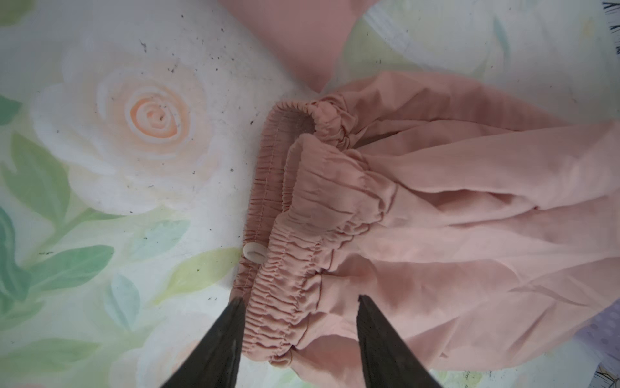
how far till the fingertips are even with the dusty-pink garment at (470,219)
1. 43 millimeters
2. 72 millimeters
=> 1
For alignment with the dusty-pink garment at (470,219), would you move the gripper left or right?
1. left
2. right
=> 2
